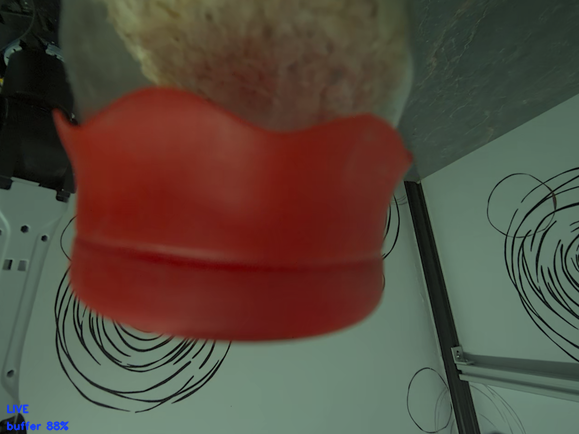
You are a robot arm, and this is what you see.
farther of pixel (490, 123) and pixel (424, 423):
Pixel (424, 423).
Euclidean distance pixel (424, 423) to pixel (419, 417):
1.6 cm.
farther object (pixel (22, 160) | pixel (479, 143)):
Pixel (479, 143).
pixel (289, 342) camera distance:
64.8 cm.
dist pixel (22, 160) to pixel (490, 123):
69.1 cm.
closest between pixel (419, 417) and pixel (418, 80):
Pixel (418, 80).
